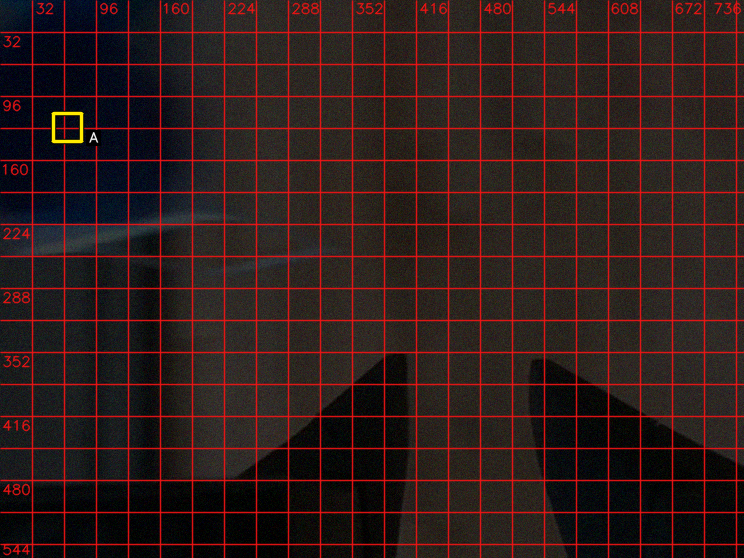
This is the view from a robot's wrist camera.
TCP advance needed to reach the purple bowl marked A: 22.2 cm
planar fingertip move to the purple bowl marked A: 22.7 cm left, 4.3 cm up
